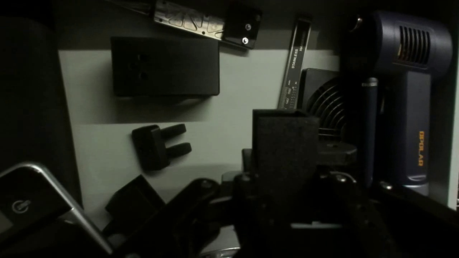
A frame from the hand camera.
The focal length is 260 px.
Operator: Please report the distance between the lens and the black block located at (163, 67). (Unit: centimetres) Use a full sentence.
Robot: Seen from the camera, the black block located at (163, 67) lies at a depth of 21.0 cm.
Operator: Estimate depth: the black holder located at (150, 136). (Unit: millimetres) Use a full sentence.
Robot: The black holder located at (150, 136) is at a depth of 233 mm.
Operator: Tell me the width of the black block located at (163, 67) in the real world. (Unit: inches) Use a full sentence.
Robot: A grasp on the black block located at (163, 67) requires a jaw opening of about 1.7 in.
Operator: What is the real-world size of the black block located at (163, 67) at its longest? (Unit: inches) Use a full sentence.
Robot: Measured end to end, the black block located at (163, 67) is approximately 3.3 in.
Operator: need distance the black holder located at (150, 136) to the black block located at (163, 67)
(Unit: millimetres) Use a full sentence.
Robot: Measured in 3D, the distance from the black holder located at (150, 136) to the black block located at (163, 67) is 63 mm.
